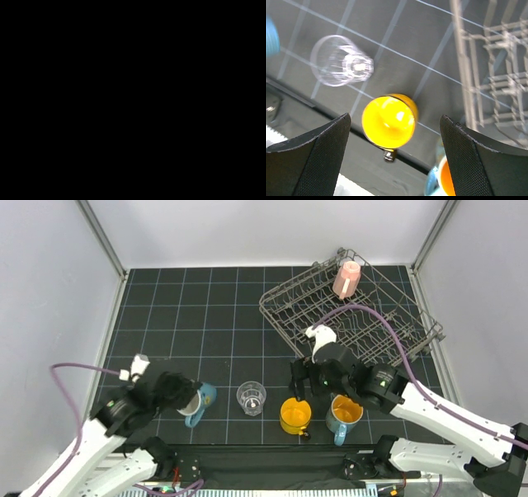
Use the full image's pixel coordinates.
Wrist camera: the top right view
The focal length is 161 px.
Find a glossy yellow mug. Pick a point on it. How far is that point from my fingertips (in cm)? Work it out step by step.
Where the fingertips would meet: pixel (394, 117), depth ≈ 14.9 cm
Glossy yellow mug: pixel (388, 121), depth ≈ 32.6 cm
Ahead = object depth − fingertip depth = 32.6 − 14.9 = 17.7 cm
Right of the fingertips ≈ -1.6 cm
Down from the fingertips ≈ 2.9 cm
Total distance = √(ahead² + right² + down²) = √(17.7² + (-1.6)² + 2.9²) = 18.0 cm
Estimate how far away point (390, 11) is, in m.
0.322
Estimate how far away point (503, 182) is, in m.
0.062
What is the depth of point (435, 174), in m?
0.285
